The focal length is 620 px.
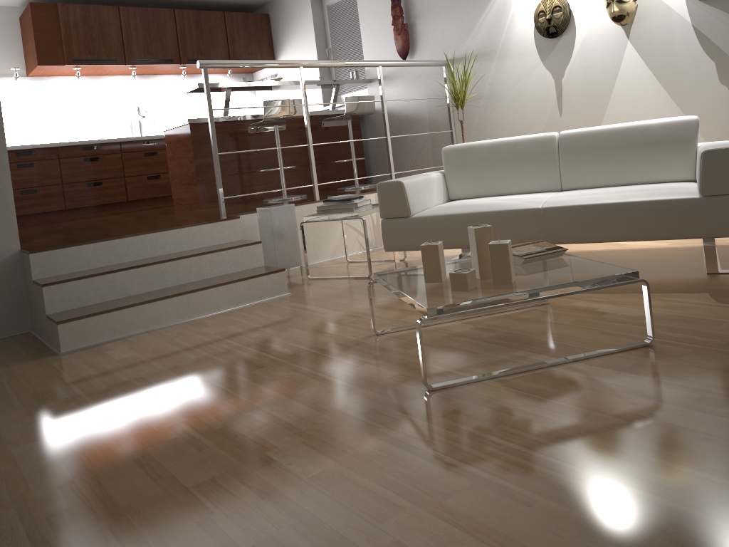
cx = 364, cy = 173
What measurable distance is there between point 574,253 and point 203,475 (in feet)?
9.18

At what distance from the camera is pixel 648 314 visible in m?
2.04

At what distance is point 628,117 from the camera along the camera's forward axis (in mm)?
4254

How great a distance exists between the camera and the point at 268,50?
7.81 metres

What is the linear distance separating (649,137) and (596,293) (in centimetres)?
110

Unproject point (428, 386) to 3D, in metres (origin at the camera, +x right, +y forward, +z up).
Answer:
(0.19, 1.87, -0.64)

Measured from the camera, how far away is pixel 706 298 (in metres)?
2.49

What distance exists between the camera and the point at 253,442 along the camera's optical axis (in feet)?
5.47

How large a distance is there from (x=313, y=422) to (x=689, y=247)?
8.73 feet

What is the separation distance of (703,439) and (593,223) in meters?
1.61

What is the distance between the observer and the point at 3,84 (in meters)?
6.59

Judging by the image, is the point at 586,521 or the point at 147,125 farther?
the point at 147,125

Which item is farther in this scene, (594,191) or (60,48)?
(60,48)

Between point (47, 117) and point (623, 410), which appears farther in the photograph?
point (47, 117)

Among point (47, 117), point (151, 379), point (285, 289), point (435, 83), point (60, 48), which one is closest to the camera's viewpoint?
point (151, 379)

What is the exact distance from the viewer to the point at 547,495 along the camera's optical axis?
126 centimetres

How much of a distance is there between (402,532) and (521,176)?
2730 millimetres

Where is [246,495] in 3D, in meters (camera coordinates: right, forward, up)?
(-0.26, 1.40, -0.72)

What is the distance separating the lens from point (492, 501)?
1.26 metres

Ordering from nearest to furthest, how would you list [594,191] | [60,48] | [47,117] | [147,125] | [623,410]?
[623,410] → [594,191] → [60,48] → [47,117] → [147,125]

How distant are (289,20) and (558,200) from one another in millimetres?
5169

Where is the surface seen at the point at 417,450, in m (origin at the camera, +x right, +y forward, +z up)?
(0.13, 1.51, -0.67)

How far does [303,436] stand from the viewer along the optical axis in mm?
1665
